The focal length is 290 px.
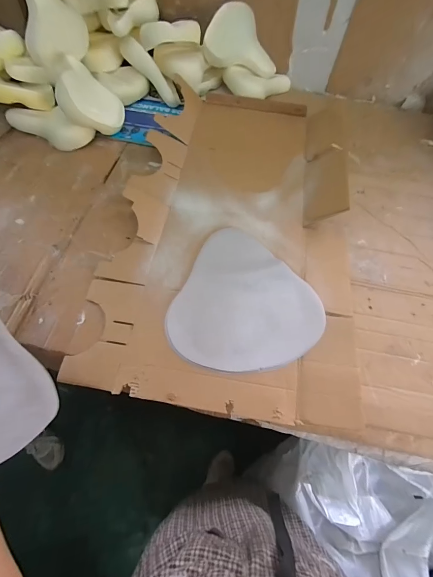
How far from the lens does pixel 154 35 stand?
2.805 feet

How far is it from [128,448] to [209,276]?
0.880m

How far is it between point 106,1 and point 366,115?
0.919 metres

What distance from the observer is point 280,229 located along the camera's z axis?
748mm

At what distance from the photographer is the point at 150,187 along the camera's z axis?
2.486 ft

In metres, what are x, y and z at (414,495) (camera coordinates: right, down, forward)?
(0.519, 0.543, 0.750)

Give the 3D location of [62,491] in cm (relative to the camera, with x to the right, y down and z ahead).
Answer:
(-54.2, 71.6, 100.9)

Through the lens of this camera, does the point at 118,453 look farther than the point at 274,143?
Yes

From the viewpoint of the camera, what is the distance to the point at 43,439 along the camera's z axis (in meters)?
1.041

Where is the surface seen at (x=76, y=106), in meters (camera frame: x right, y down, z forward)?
(-0.369, -0.481, 0.755)

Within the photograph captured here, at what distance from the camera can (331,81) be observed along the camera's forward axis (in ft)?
3.385

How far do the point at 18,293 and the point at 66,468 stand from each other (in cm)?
78.2

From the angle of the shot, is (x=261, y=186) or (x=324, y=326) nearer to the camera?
(x=324, y=326)

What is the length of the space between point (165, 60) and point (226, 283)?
828 millimetres

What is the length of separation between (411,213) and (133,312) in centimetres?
78.3

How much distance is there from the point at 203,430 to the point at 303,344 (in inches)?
31.30

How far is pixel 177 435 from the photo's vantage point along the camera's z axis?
3.848 feet

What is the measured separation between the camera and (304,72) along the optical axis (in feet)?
3.391

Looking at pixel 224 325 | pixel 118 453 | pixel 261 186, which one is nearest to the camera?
pixel 224 325

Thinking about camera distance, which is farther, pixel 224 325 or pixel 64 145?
pixel 64 145

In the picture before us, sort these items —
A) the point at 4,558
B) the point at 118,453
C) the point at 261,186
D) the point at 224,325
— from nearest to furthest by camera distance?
1. the point at 4,558
2. the point at 224,325
3. the point at 261,186
4. the point at 118,453

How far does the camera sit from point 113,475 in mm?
1065

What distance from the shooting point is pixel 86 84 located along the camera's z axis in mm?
770
